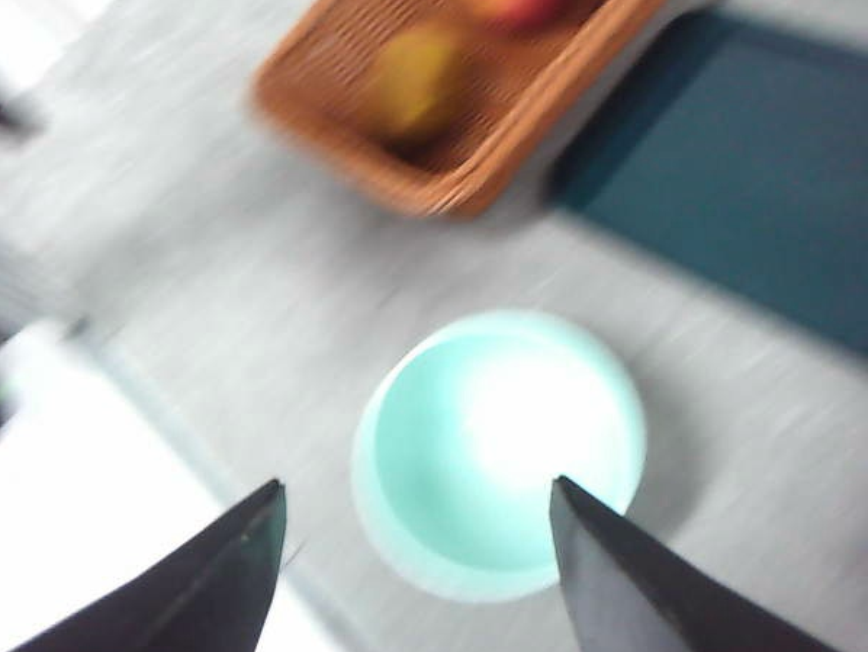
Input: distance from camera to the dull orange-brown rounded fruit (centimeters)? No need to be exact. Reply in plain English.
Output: About 38 cm from the camera.
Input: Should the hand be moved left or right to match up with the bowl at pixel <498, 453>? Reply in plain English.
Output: I'd say right.
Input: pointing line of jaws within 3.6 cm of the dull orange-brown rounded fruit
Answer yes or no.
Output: No.
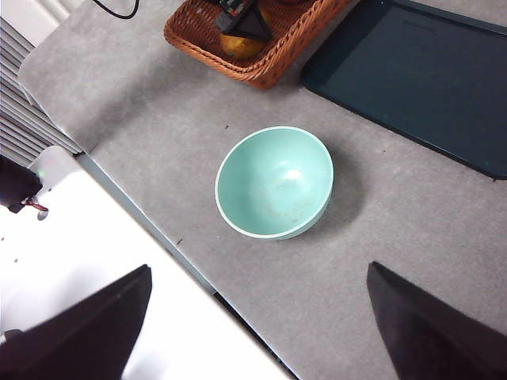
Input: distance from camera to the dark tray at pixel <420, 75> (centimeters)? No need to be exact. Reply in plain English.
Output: About 40 cm from the camera.
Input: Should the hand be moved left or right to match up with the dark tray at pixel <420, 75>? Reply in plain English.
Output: I'd say right.
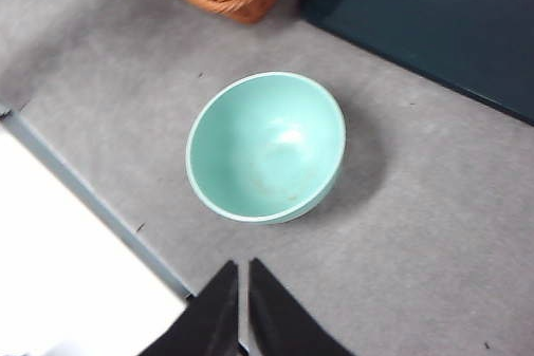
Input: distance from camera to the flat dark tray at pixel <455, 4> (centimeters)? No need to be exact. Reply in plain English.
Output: About 40 cm from the camera.
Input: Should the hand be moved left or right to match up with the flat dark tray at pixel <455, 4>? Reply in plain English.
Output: I'd say right.
